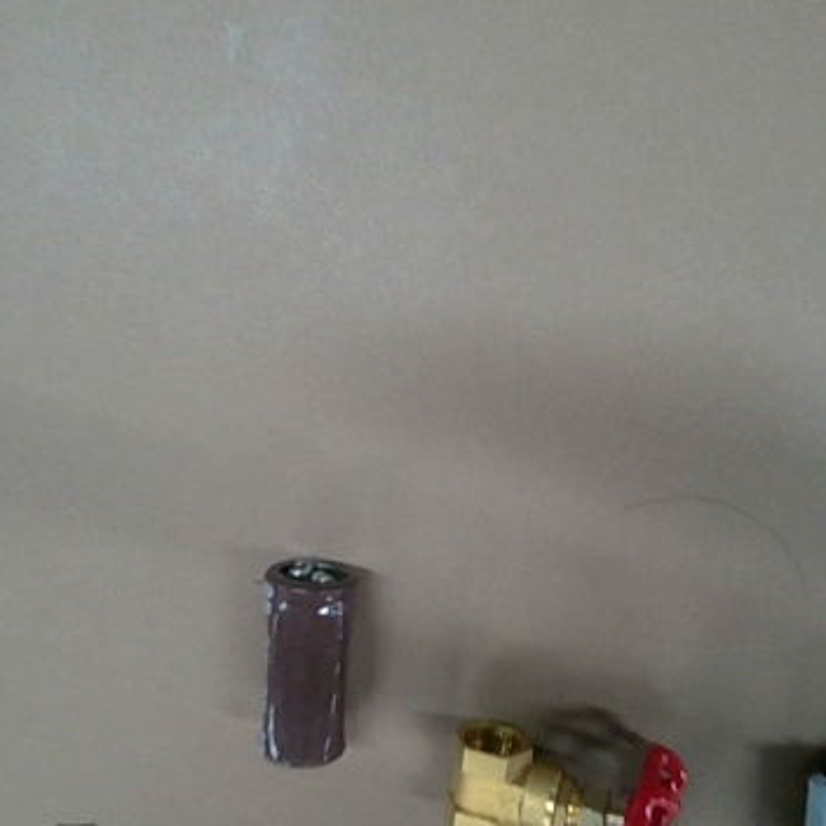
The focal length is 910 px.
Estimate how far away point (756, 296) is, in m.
0.271
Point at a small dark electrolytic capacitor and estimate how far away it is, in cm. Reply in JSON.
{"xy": [310, 594], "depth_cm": 27.6}
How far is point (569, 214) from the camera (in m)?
0.269
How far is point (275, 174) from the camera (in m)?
0.272
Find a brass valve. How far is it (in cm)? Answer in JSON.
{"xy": [508, 794], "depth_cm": 29.1}
